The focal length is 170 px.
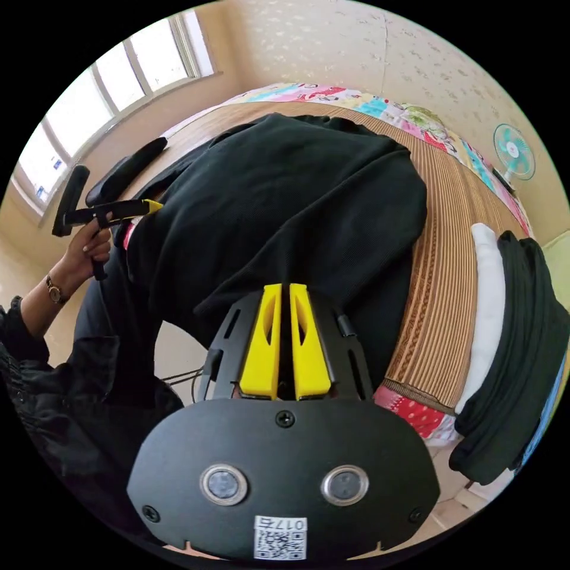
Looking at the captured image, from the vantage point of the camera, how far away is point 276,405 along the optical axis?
0.155 feet

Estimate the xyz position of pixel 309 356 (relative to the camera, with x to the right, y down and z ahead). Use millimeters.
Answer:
(11, 30, 71)

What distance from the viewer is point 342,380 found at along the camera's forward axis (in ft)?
0.20

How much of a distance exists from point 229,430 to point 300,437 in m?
0.02

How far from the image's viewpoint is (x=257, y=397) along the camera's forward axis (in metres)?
0.06

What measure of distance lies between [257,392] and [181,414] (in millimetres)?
30

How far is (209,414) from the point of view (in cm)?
4.3

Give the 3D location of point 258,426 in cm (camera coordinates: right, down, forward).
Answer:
(-0.8, 4.2, 4.1)

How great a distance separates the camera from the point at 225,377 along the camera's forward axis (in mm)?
61

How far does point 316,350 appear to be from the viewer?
73mm

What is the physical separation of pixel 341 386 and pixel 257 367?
36 millimetres

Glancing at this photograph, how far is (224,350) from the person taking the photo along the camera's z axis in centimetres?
7.2

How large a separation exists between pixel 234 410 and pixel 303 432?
2.3cm

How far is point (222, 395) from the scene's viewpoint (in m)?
0.06

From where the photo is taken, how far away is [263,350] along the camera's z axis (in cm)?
7.3

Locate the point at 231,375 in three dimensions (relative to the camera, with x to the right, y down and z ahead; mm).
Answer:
(-22, 35, 62)
